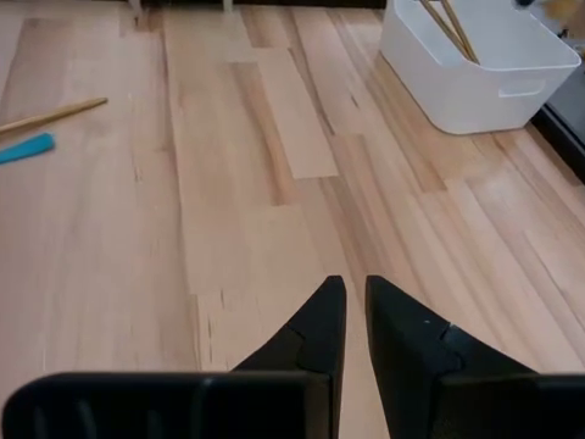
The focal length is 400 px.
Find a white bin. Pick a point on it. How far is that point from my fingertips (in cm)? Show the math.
Where the fingertips would meet: pixel (361, 289), depth ~ 10.9 cm
White bin: pixel (475, 98), depth ~ 36.8 cm
Ahead = object depth - fingertip depth = 36.8 - 10.9 = 25.9 cm
Right of the fingertips ~ 13.3 cm
Down from the fingertips ~ -13.4 cm
Distance = sqrt(ahead**2 + right**2 + down**2) = sqrt(25.9**2 + 13.3**2 + (-13.4)**2) = 32.1 cm
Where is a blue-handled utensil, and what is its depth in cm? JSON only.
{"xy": [39, 144], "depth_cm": 31.3}
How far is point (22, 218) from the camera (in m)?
0.274
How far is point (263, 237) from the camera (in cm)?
29.7
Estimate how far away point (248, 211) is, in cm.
30.9
